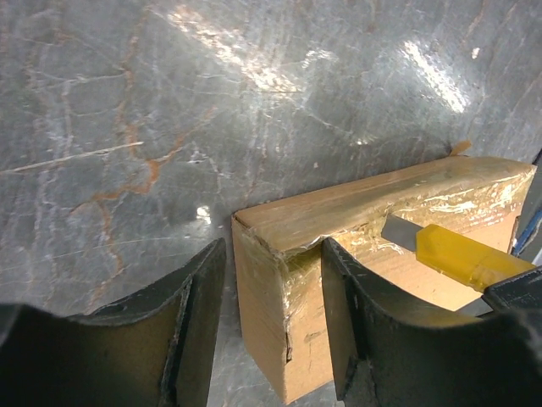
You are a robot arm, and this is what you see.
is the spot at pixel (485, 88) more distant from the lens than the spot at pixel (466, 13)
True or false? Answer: true
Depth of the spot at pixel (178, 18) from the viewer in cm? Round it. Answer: 13 cm
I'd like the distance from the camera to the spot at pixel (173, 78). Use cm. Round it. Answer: 14 cm
